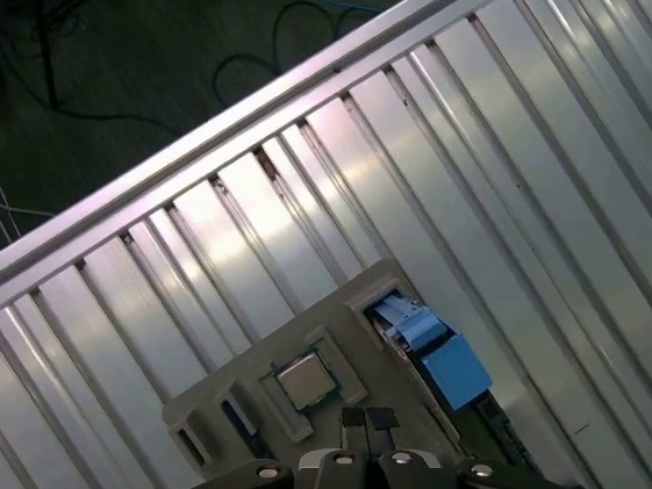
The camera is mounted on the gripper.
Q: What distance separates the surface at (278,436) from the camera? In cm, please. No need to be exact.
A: That's 34 cm.
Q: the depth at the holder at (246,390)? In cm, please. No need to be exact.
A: Estimated at 34 cm.
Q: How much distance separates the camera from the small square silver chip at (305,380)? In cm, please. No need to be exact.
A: Roughly 33 cm from the viewpoint.
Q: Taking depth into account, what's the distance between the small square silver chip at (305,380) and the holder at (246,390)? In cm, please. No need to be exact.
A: About 5 cm apart.
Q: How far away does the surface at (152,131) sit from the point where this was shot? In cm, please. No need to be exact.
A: Maybe 118 cm.
